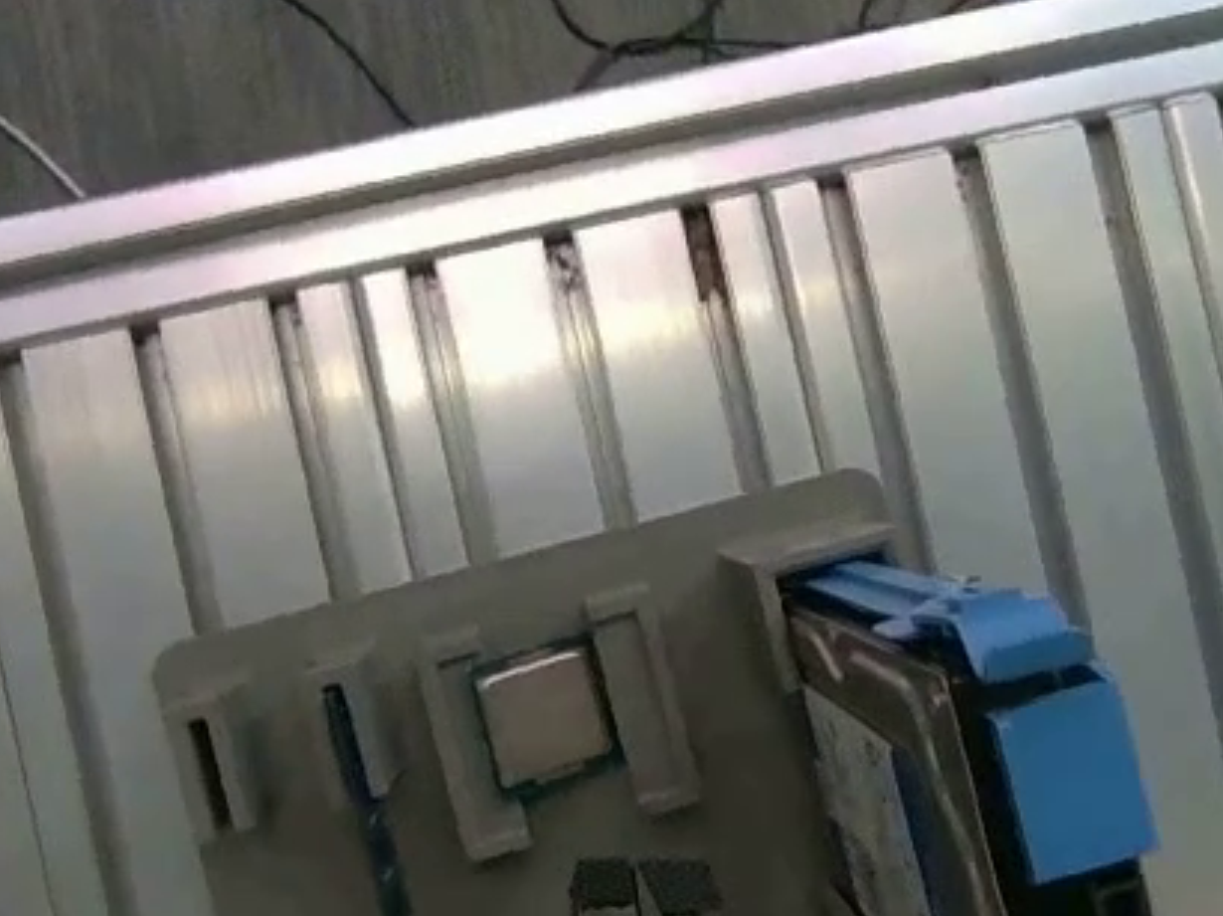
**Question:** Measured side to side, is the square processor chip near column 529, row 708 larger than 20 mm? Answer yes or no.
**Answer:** yes

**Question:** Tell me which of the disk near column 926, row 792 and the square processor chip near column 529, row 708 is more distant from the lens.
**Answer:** the square processor chip

